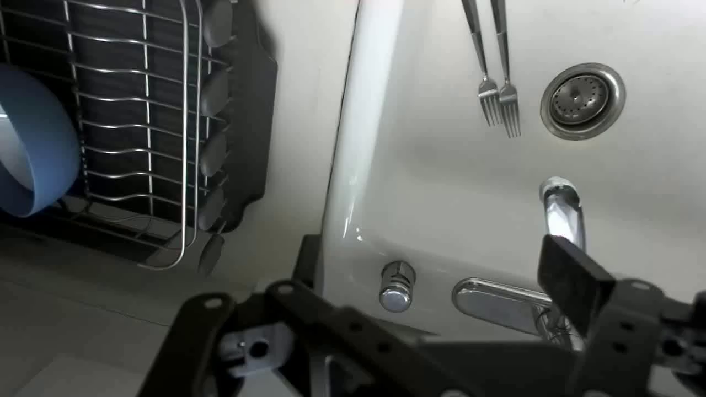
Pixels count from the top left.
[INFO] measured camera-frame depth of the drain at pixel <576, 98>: 60.1 cm
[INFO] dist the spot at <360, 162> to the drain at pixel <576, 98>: 35.8 cm
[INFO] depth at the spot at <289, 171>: 51.1 cm
